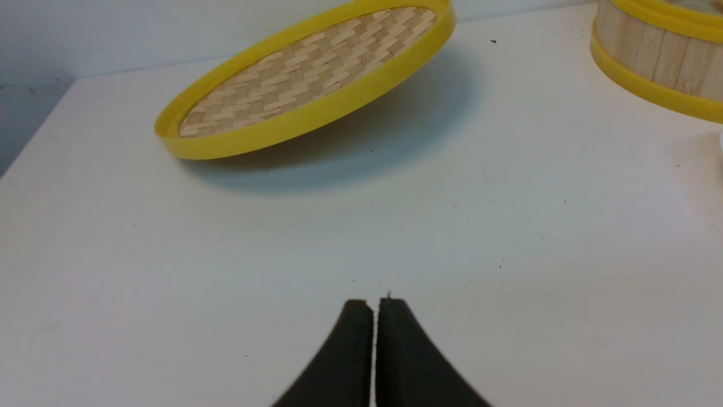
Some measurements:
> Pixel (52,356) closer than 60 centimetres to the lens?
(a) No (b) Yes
b
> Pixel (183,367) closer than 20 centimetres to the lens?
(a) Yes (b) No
b
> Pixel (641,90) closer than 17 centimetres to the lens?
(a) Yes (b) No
b
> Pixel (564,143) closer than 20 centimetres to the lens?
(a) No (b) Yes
a
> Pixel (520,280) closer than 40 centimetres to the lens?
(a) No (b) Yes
b
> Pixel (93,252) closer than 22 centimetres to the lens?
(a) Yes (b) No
b
